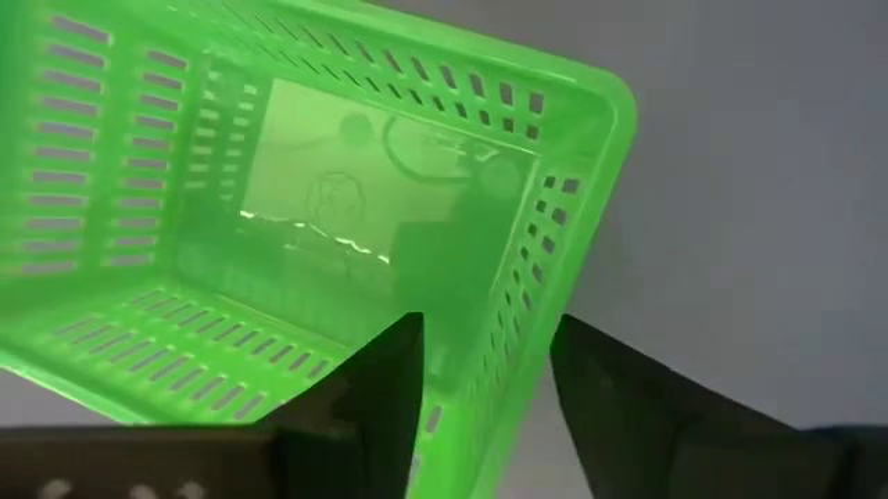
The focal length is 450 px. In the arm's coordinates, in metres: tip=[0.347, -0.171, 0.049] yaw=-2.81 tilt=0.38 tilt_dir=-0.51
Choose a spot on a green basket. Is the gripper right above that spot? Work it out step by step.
Green basket: pixel (279, 208)
Going straight down, the gripper lands at: (503, 312)
Offset right in the image ~ -0.093 m
Offset up in the image ~ 0.032 m
Image right, in the arm's axes = (cos(yaw), sin(yaw)) = (cos(-2.81), sin(-2.81)) = (-0.946, -0.326)
Image up, in the arm's axes = (-sin(yaw), cos(yaw)) = (0.326, -0.946)
Move = offset right * image right + offset up * image up = -0.093 * (-0.946, -0.326) + 0.032 * (0.326, -0.946) = (0.098, 0.000) m
Target = tip + move = (0.347, -0.171) + (0.098, 0.000) = (0.445, -0.171) m
Distance to move = sqrt(0.098**2 + 0.000**2) = 0.098 m
Lined up (within 0.02 m)? 0.098 >= 0.02, so no
